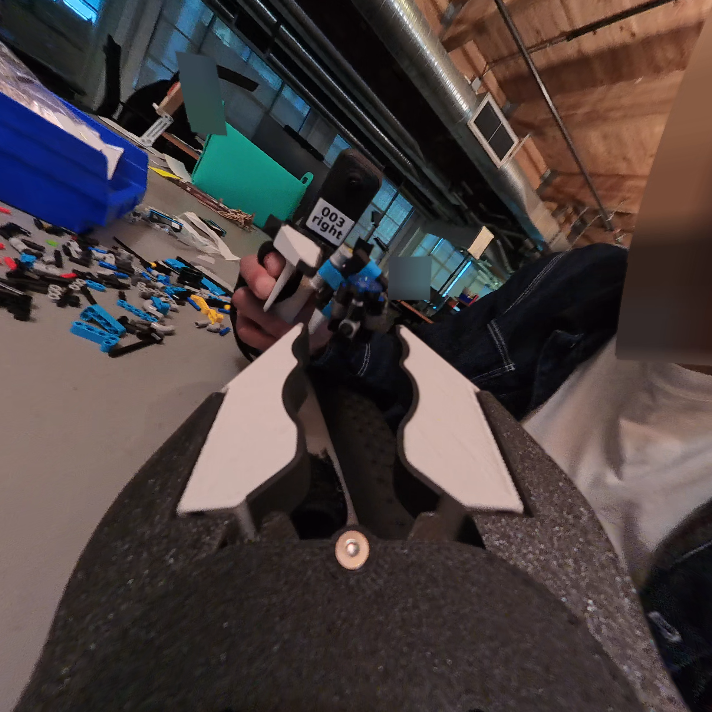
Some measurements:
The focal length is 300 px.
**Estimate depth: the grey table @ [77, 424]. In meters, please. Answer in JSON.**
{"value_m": 0.18}

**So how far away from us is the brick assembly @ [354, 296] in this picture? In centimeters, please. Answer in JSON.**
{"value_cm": 13}

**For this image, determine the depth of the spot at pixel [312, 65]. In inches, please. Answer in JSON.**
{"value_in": 170}

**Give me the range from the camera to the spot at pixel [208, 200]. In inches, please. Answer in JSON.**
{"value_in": 41}

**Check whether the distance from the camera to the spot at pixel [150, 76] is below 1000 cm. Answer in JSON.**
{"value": true}

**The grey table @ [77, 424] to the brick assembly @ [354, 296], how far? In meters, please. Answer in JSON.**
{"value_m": 0.19}

